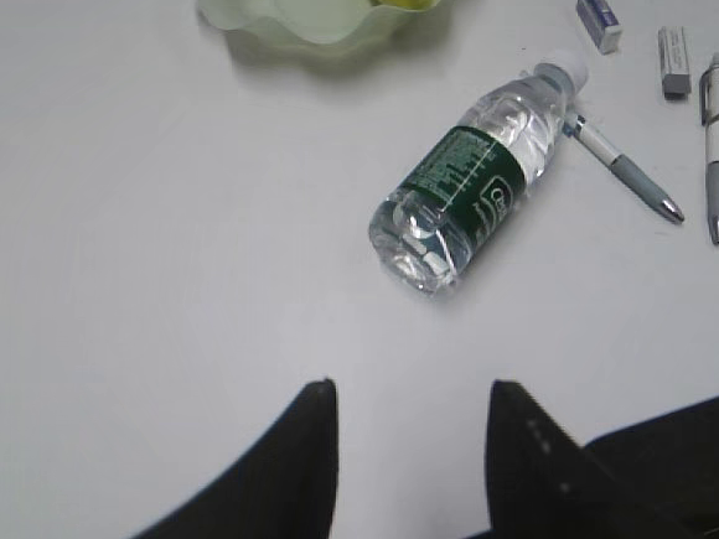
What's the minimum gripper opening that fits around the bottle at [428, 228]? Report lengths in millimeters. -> 55 mm
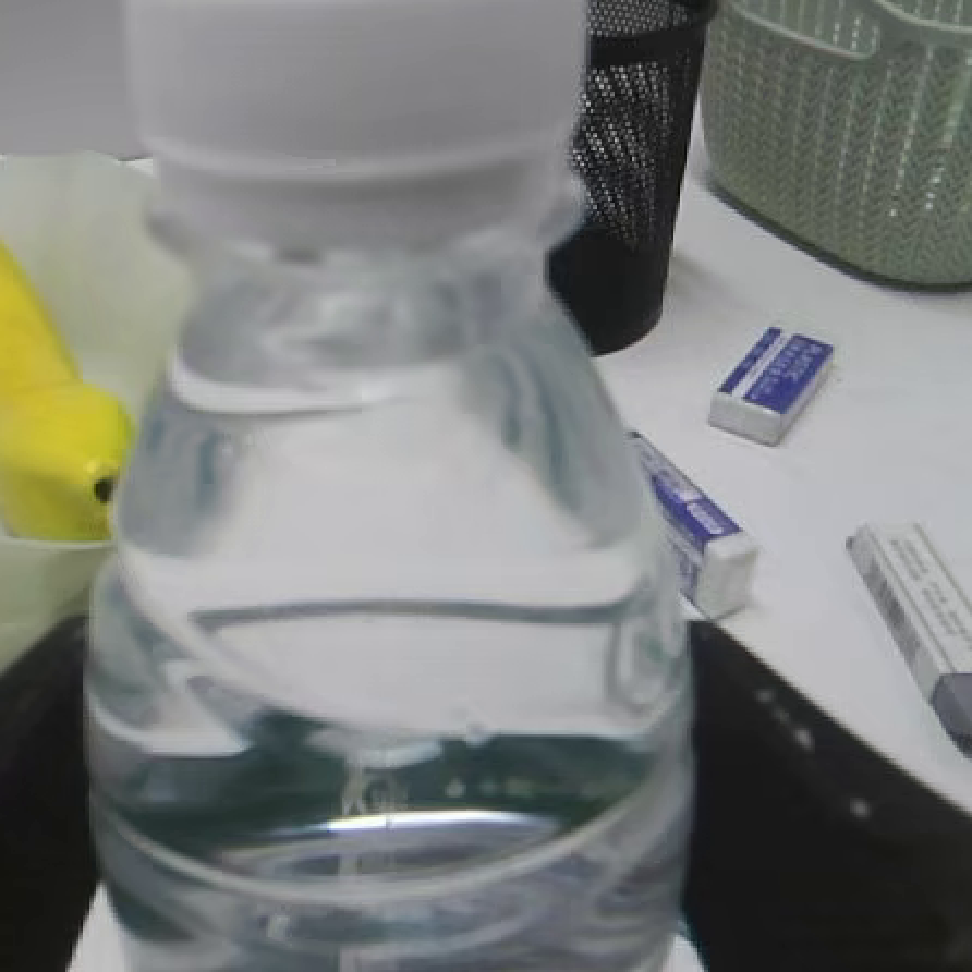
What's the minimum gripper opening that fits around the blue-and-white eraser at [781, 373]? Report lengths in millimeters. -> 21 mm
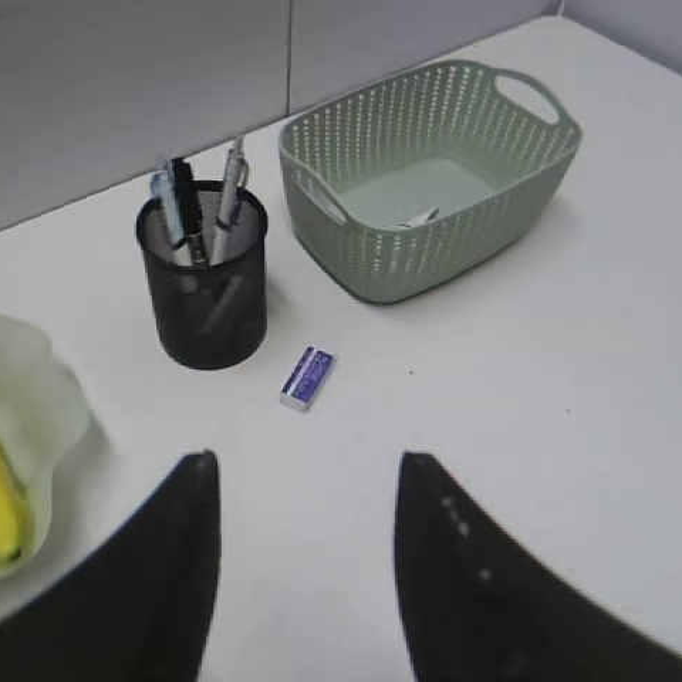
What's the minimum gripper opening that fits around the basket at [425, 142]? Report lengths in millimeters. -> 217 mm
